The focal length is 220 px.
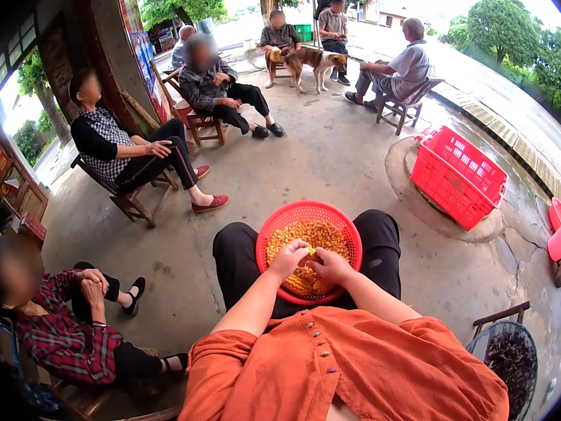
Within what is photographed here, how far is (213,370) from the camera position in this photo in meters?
0.26

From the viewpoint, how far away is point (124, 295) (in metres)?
0.83

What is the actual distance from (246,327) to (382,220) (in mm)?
490

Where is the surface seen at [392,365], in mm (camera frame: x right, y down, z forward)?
(149, 214, 209)

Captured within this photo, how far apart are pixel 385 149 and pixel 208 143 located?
1.50m

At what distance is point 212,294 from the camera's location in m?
0.99

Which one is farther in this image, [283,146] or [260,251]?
[283,146]

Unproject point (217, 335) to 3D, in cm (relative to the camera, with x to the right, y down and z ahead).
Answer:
(-12.3, 23.8, 35.0)

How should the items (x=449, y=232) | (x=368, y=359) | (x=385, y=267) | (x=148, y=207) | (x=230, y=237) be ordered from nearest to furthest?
(x=368, y=359)
(x=385, y=267)
(x=230, y=237)
(x=449, y=232)
(x=148, y=207)

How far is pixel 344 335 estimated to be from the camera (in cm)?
32.0

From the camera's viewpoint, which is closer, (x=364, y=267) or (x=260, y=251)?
(x=364, y=267)

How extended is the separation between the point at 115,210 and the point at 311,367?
1829 mm

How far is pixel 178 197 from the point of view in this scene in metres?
1.40

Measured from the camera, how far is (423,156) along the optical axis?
1.05 m

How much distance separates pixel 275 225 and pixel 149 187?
135.5cm

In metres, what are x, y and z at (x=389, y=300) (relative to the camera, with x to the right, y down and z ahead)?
(0.244, 0.207, 0.417)

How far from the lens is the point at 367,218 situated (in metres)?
0.63

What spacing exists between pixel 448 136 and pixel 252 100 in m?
1.48

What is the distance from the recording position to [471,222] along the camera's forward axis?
94.3cm

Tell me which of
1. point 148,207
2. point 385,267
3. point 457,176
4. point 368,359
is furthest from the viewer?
point 148,207

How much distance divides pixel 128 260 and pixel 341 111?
7.522 ft

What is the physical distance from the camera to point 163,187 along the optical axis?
55.01 inches
